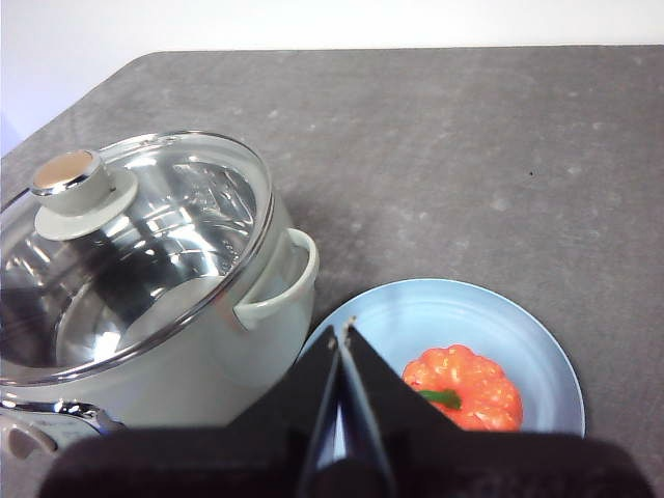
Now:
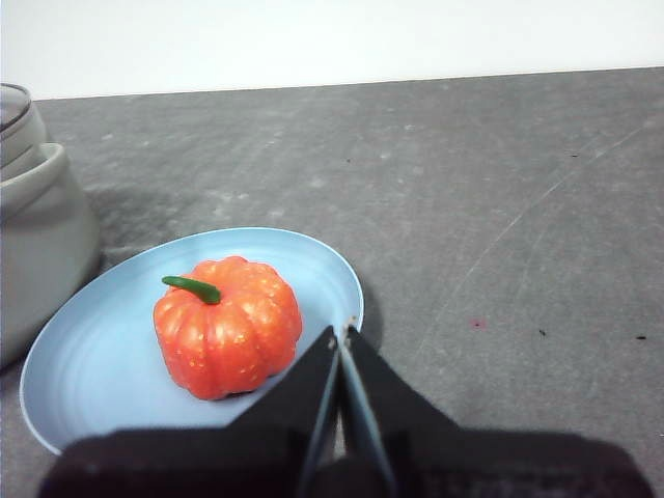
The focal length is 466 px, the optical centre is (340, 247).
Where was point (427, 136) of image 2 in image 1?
[623, 144]
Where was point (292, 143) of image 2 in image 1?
[464, 140]
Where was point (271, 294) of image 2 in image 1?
[505, 405]
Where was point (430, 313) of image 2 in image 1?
[640, 405]
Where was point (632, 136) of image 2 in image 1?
out of view
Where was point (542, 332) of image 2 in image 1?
out of view
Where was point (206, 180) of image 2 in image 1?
[382, 187]
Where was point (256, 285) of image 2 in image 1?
[492, 395]
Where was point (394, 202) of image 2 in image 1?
[591, 245]
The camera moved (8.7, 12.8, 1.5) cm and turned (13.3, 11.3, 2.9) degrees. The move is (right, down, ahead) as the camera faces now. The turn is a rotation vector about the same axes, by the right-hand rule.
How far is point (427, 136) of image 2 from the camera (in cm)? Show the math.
Same point in image 1: (623, 144)
Lens distortion: small
With the camera's turn undone = (623, 144) rotated by (-13.3, -11.3, -2.9) degrees = (502, 248)
Shift in y = 248 - 136 = 112 px
Pixels from centre = 248 - 247 = 1 px
Depth = (focal length × move down - pixels from centre × move ahead) / shift = (466 × 12.8 - 1 × 1.5) / 112 = (5964.8 - 1.5) / 112 = 5963.3 / 112 = 53.2 cm
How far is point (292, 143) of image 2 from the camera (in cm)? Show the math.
Same point in image 1: (464, 140)
Lens distortion: small
With the camera's turn undone = (464, 140) rotated by (-13.3, -11.3, -2.9) degrees = (365, 248)
Shift in y = 248 - 143 = 105 px
Pixels from centre = 248 - 247 = 1 px
Depth = (focal length × move down - pixels from centre × move ahead) / shift = (466 × 12.8 - 1 × 1.5) / 105 = (5964.8 - 1.5) / 105 = 5963.3 / 105 = 56.8 cm
